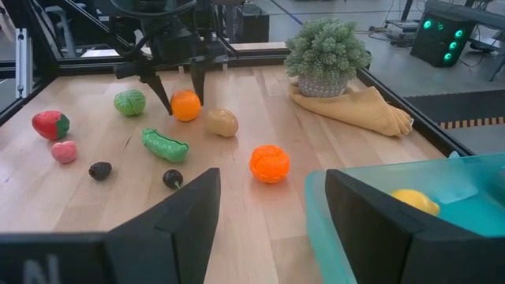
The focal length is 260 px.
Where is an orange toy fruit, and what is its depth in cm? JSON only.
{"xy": [269, 162], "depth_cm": 32.2}
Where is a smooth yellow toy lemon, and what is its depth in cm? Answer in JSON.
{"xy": [413, 194], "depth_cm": 26.8}
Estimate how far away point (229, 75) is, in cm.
61.7
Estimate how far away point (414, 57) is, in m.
3.139
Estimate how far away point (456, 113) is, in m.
2.037
